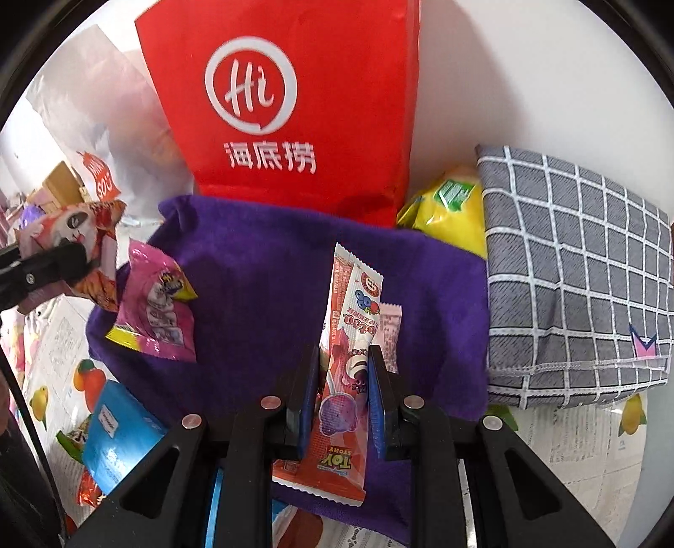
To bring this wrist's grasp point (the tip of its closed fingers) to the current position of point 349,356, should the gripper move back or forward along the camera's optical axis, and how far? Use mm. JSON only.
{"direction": "back", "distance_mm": 20}

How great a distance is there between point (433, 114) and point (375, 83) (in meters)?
0.128

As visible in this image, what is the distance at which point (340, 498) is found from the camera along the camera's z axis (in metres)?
0.078

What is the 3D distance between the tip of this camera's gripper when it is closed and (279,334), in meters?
0.086

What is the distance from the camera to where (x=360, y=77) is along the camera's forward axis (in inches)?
4.76

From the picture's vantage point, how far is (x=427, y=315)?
0.191 m

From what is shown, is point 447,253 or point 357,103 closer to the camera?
point 357,103

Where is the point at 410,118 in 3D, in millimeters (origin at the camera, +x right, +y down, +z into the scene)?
(54, -134, 170)

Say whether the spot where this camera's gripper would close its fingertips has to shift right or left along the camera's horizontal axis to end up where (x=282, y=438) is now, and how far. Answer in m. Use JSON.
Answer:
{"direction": "left", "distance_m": 0.019}

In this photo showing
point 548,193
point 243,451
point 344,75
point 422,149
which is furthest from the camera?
point 422,149

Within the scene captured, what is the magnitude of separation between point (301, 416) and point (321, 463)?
0.101 ft

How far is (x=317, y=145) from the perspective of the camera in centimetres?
17.3

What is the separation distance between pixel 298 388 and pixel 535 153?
0.282 m

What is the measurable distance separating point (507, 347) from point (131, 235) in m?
0.476

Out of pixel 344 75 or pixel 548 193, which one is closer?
pixel 344 75

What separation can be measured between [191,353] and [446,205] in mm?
250

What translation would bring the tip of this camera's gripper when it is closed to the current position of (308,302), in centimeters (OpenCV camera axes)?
(-2.9, -2.4, 8.4)

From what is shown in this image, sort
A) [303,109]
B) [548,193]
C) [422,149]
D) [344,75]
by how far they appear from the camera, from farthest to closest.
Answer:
[422,149] → [548,193] → [303,109] → [344,75]

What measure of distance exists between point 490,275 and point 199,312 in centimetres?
24.8

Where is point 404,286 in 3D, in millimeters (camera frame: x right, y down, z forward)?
(51, -1, 207)

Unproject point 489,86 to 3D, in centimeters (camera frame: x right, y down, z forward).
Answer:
(14.4, -19.6, 16.6)

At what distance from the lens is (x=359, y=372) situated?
10.6 centimetres

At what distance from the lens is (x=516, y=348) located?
0.147 metres

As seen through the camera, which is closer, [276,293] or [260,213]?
[276,293]

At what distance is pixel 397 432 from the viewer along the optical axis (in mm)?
69

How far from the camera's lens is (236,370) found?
18.4cm

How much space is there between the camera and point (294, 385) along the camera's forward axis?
0.086m
